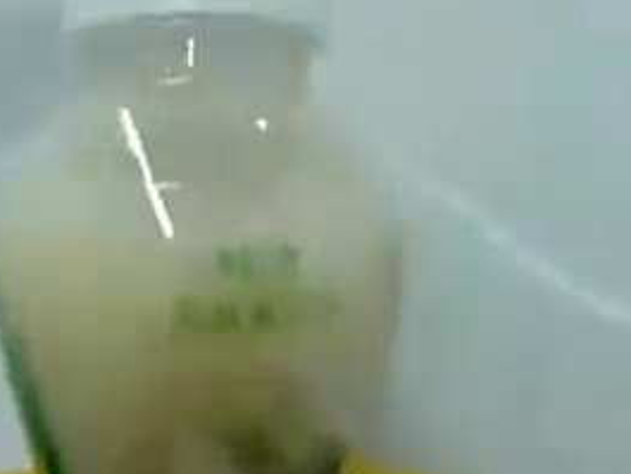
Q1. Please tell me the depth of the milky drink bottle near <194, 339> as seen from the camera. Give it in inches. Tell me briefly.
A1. The milky drink bottle near <194, 339> appears at a camera distance of 2.2 inches.

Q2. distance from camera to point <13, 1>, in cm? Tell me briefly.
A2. From the lens, point <13, 1> is about 7.7 centimetres away.

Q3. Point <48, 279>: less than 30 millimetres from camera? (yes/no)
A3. No.

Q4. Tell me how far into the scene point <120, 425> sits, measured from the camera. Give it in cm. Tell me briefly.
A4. The estimated depth of point <120, 425> from the camera is 5.7 centimetres.

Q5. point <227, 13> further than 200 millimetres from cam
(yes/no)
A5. No.

